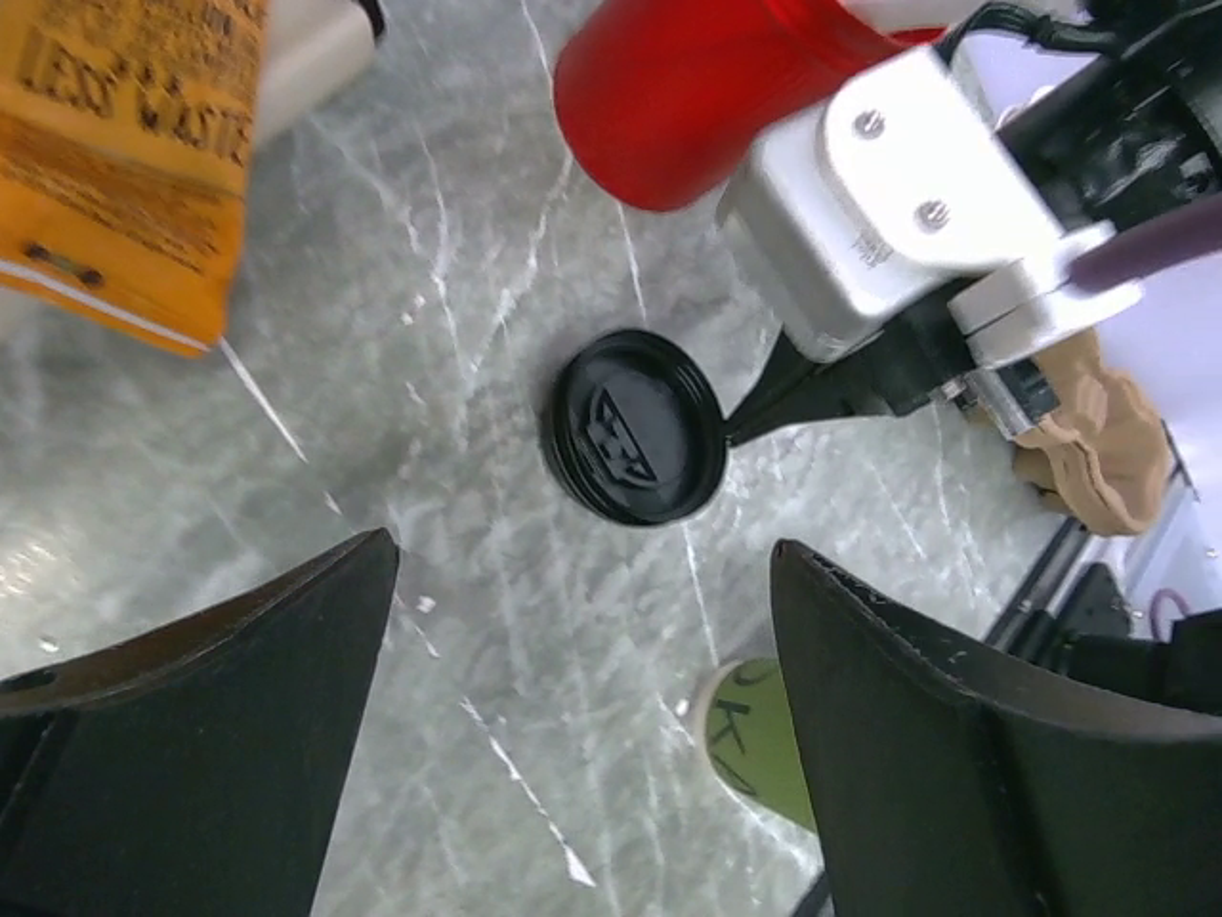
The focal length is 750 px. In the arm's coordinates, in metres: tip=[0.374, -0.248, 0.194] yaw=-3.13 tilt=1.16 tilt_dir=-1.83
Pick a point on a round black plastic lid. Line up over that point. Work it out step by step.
Round black plastic lid: at (634, 440)
Spot straight below the gripper: (361, 579)
Error right in the picture ≈ 0.115 m
Error up in the picture ≈ 0.069 m
Picture right, in the arm's axes = (cos(yaw), sin(yaw)) = (cos(-3.13), sin(-3.13)) = (-1.000, -0.012)
Picture up, in the arm's axes = (-sin(yaw), cos(yaw)) = (0.012, -1.000)
Move = error right × picture right + error up × picture up = 0.115 × (-1.000, -0.012) + 0.069 × (0.012, -1.000) = (-0.114, -0.070) m
Target = tip + move = (0.374, -0.248) + (-0.114, -0.070) = (0.260, -0.318) m
Distance to move = √((-0.114)² + (-0.070)²) = 0.134 m
Lined up before moving (within 0.02 m)? 0.134 ≥ 0.02, so no
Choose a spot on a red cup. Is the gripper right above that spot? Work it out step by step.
Red cup: at (669, 85)
Spot straight below the gripper: (361, 579)
Error right in the picture ≈ 0.092 m
Error up in the picture ≈ 0.210 m
Picture right, in the arm's axes = (cos(yaw), sin(yaw)) = (cos(-3.13), sin(-3.13)) = (-1.000, -0.012)
Picture up, in the arm's axes = (-sin(yaw), cos(yaw)) = (0.012, -1.000)
Move = error right × picture right + error up × picture up = 0.092 × (-1.000, -0.012) + 0.210 × (0.012, -1.000) = (-0.089, -0.211) m
Target = tip + move = (0.374, -0.248) + (-0.089, -0.211) = (0.285, -0.459) m
Distance to move = √((-0.089)² + (-0.211)²) = 0.229 m
Lined up (within 0.02 m)? 0.229 ≥ 0.02, so no
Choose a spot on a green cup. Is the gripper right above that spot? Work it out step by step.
Green cup: at (745, 717)
Spot straight below the gripper: (361, 579)
Error right in the picture ≈ 0.163 m
Error up in the picture ≈ -0.057 m
Picture right, in the arm's axes = (cos(yaw), sin(yaw)) = (cos(-3.13), sin(-3.13)) = (-1.000, -0.012)
Picture up, in the arm's axes = (-sin(yaw), cos(yaw)) = (0.012, -1.000)
Move = error right × picture right + error up × picture up = 0.163 × (-1.000, -0.012) + (-0.057) × (0.012, -1.000) = (-0.164, 0.055) m
Target = tip + move = (0.374, -0.248) + (-0.164, 0.055) = (0.210, -0.193) m
Distance to move = √((-0.164)² + 0.055²) = 0.173 m
Lined up (within 0.02 m)? 0.173 ≥ 0.02, so no
